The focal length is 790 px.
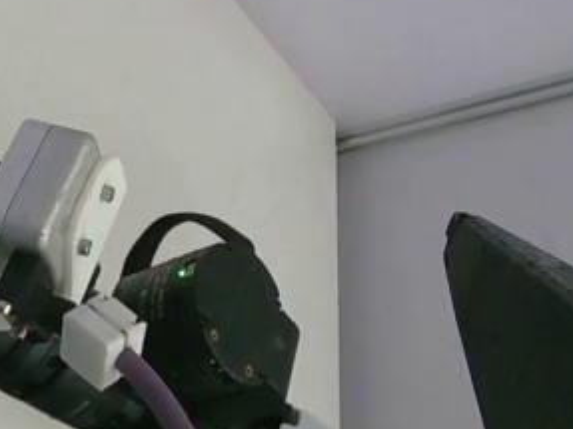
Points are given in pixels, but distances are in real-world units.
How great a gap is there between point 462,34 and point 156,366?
886 millimetres

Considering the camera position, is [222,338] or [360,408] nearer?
[222,338]

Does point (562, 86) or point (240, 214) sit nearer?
point (240, 214)

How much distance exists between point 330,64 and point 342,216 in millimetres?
247

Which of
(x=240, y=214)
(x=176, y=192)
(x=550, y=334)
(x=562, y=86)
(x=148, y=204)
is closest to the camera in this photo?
(x=550, y=334)

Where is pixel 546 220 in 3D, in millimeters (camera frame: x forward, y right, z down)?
(1101, 351, 6)

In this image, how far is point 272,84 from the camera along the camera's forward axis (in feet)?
3.50

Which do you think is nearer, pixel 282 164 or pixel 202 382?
pixel 202 382

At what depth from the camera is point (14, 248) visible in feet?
0.72

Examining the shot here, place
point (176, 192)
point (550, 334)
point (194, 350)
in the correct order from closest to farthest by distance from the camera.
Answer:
point (550, 334)
point (194, 350)
point (176, 192)

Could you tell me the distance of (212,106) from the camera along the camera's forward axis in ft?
2.96

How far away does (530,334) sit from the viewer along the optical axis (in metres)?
0.12

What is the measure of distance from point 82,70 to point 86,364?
1.681 ft

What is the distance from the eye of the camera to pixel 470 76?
116.0cm

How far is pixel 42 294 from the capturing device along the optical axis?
23.1 centimetres

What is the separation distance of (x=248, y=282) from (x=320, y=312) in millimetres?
758

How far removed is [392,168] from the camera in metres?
1.24

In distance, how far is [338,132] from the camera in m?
1.28

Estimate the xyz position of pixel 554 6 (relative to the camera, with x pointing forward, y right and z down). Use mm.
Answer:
(1027, 347, -271)

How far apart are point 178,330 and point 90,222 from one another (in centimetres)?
6.4

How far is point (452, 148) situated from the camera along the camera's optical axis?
121.2cm

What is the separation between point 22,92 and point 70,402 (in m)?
0.36

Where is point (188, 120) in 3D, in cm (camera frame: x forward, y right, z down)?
(84.7, -10.7, -10.3)
